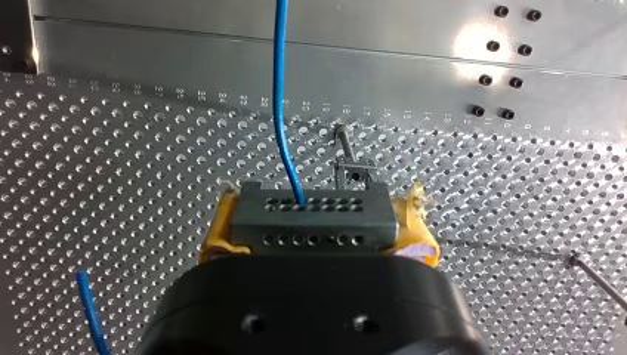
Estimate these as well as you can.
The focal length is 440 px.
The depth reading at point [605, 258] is 499 mm.
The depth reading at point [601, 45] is 413 mm.
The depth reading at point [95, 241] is 479 mm.
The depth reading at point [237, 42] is 407 mm.
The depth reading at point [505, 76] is 423 mm.
